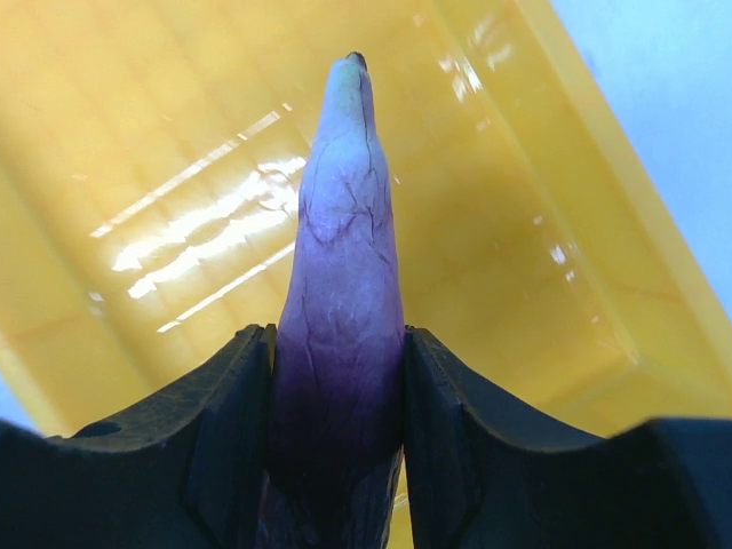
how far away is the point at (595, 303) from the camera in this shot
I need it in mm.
252

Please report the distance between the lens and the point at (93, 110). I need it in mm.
238

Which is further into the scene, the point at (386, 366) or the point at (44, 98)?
point at (44, 98)

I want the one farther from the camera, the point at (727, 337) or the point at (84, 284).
point at (84, 284)

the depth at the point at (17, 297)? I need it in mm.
202

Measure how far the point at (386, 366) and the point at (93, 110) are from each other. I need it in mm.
210

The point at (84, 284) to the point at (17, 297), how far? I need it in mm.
42

